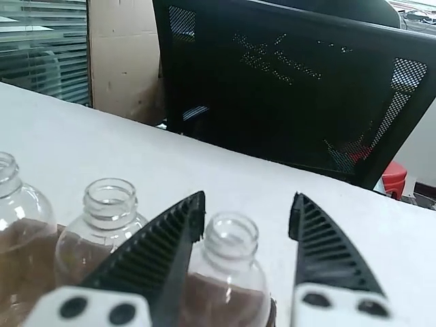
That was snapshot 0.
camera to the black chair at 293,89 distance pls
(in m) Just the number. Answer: 0.554
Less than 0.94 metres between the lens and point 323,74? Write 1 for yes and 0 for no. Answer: 1
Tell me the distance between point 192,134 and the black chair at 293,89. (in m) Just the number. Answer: 0.246
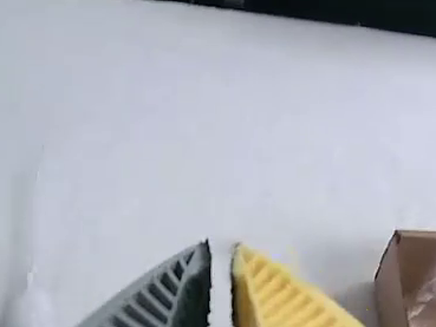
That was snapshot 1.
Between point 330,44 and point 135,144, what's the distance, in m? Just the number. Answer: 0.195
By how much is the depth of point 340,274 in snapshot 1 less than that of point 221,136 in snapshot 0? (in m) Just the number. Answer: 0.347
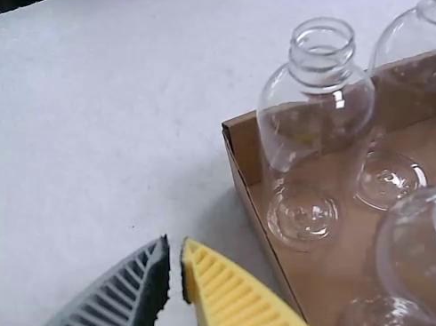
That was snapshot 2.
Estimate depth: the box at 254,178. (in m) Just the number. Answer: 0.229
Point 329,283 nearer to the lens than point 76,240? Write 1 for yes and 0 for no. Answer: 1
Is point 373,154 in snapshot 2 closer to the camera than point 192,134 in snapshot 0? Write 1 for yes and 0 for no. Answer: 1
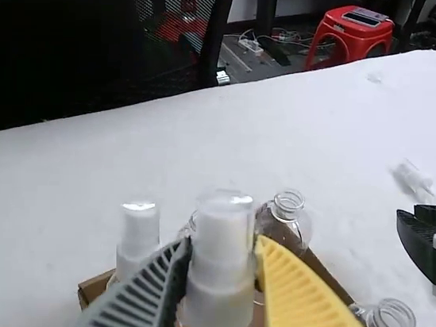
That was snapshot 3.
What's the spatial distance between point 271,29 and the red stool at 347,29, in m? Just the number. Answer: 0.648
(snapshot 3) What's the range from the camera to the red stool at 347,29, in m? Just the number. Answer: 1.496
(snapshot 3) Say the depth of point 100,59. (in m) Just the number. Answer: 0.556
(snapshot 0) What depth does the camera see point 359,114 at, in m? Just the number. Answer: 0.550
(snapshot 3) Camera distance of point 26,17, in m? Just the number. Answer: 0.472
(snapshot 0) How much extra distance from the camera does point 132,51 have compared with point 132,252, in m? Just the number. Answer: 1.003
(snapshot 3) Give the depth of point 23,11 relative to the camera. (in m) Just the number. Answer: 0.466
